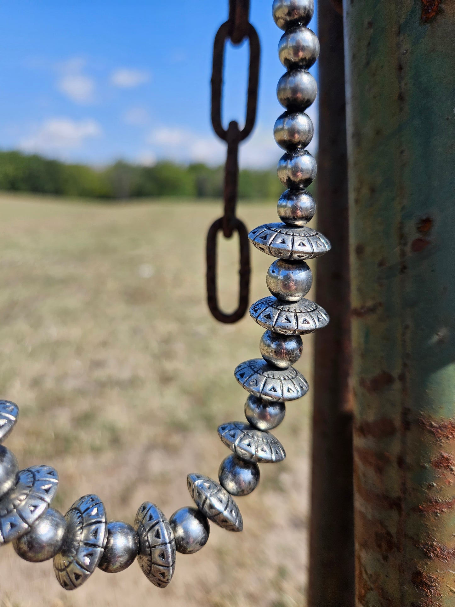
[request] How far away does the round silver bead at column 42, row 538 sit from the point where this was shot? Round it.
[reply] The round silver bead at column 42, row 538 sits about 11 cm away.
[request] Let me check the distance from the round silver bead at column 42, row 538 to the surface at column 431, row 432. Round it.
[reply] Close to 7 cm.
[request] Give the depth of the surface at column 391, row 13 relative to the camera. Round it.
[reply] That's 10 cm.
